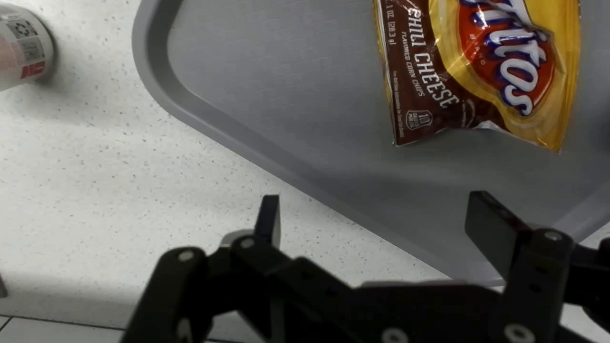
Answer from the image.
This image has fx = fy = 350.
1. Depth estimate for the yellow-and-brown foil snack bag at 482,71, please. I need it in metres. Just the number.
0.230
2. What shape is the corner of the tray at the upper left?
Rounded
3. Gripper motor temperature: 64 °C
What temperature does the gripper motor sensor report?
The gripper motor sensor reports 64 °C.
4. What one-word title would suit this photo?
Snacktime
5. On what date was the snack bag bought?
The photo can't show when the bag was bought, so I can't tell.
